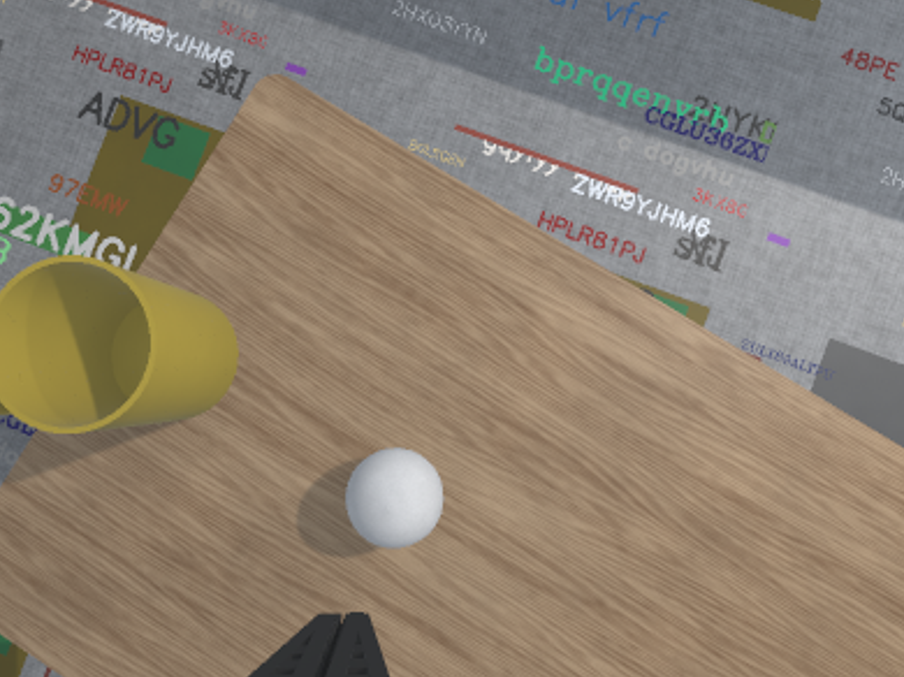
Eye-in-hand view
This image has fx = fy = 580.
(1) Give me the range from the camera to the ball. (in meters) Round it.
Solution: 0.31 m
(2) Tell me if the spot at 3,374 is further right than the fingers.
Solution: no
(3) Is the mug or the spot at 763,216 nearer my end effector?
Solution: the mug
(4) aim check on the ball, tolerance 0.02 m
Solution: yes
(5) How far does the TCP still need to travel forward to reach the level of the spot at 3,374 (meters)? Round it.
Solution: 0.16 m
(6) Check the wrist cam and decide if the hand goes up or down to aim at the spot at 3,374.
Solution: up
